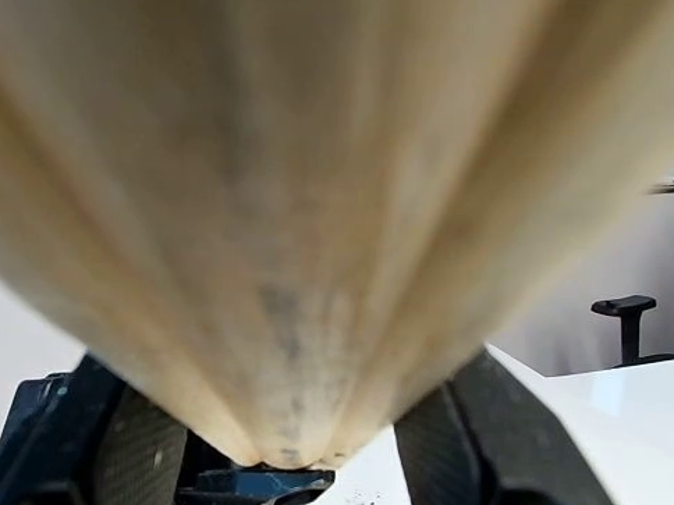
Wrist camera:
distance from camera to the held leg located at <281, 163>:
4.3 centimetres
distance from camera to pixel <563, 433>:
6.0 centimetres
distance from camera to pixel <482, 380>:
6.6 centimetres
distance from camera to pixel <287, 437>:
7.3 centimetres
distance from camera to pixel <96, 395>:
5.8 centimetres
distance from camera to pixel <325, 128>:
4.2 centimetres
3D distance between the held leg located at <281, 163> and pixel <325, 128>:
0.6 centimetres
